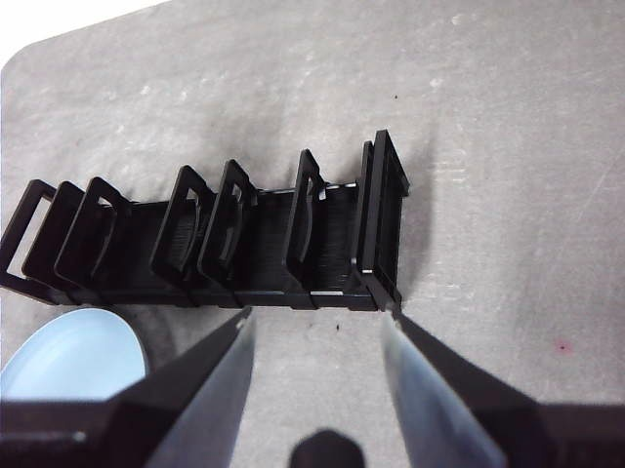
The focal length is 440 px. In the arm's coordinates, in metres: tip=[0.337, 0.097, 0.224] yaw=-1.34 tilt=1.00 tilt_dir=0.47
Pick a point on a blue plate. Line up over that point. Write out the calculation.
Blue plate: at (73, 356)
Going straight down, the gripper lands at: (425, 434)
Gap right in the image ≈ -0.342 m
Gap up in the image ≈ 0.090 m
Image right, in the arm's axes = (cos(yaw), sin(yaw)) = (cos(-1.34), sin(-1.34)) = (0.229, -0.973)
Image up, in the arm's axes = (-sin(yaw), cos(yaw)) = (0.973, 0.229)
Move = gap right · image right + gap up · image up = -0.342 · (0.229, -0.973) + 0.090 · (0.973, 0.229) = (0.009, 0.353) m
Goal = tip + move = (0.337, 0.097) + (0.009, 0.353) = (0.346, 0.450) m
Length of the move = √(0.009² + 0.353²) = 0.353 m
Lined up to begin with (within 0.02 m)? 0.353 ≥ 0.02, so no
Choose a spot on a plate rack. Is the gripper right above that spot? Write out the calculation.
Plate rack: at (226, 235)
Going straight down, the gripper lands at: (425, 434)
Gap right in the image ≈ -0.147 m
Gap up in the image ≈ 0.161 m
Image right, in the arm's axes = (cos(yaw), sin(yaw)) = (cos(-1.34), sin(-1.34)) = (0.229, -0.973)
Image up, in the arm's axes = (-sin(yaw), cos(yaw)) = (0.973, 0.229)
Move = gap right · image right + gap up · image up = -0.147 · (0.229, -0.973) + 0.161 · (0.973, 0.229) = (0.123, 0.180) m
Goal = tip + move = (0.337, 0.097) + (0.123, 0.180) = (0.460, 0.277) m
Length of the move = √(0.123² + 0.180²) = 0.218 m
Lined up (within 0.02 m)? 0.218 ≥ 0.02, so no
